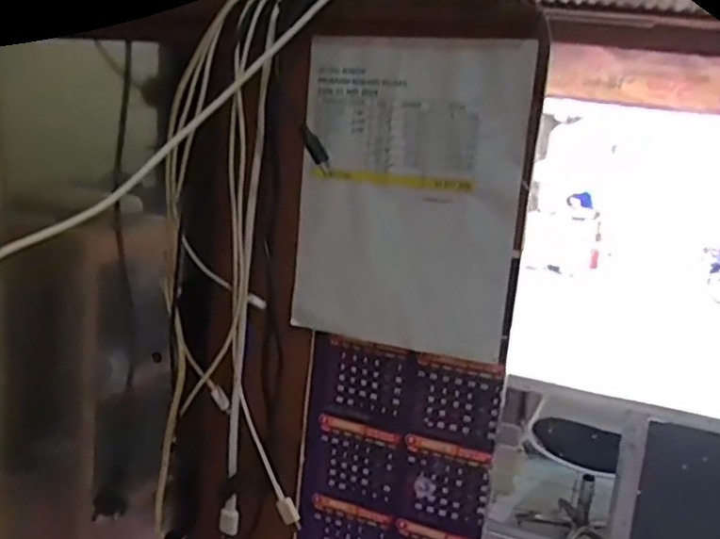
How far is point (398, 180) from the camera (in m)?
0.46
